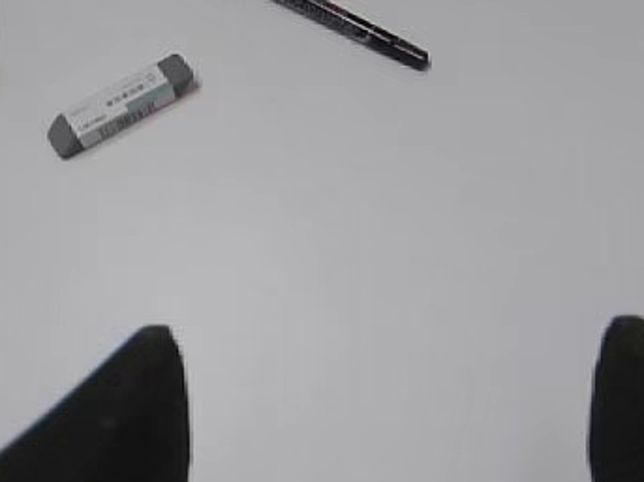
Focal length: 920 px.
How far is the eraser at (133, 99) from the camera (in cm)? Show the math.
Actual size ≈ 6.5 cm
Edges: (53, 144), (191, 67)
Apparent size = √((191 - 53)² + (144 - 67)²) = 158 px
Distance from the camera = focal length · actual size / apparent size = 920 · 6.5 / 158 = 37.8 cm
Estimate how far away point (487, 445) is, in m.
0.33
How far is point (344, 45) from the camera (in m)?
0.41
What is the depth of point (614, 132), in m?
0.39
